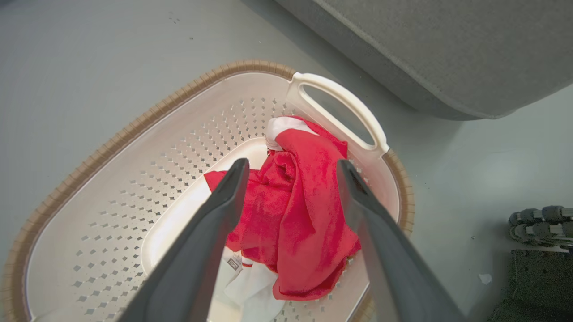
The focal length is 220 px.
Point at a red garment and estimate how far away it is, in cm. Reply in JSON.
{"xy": [293, 235], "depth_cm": 19.8}
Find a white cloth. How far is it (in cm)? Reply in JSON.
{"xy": [279, 124], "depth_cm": 24.2}
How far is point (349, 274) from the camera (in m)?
0.220
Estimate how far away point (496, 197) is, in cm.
37.8
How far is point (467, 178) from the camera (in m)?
0.382
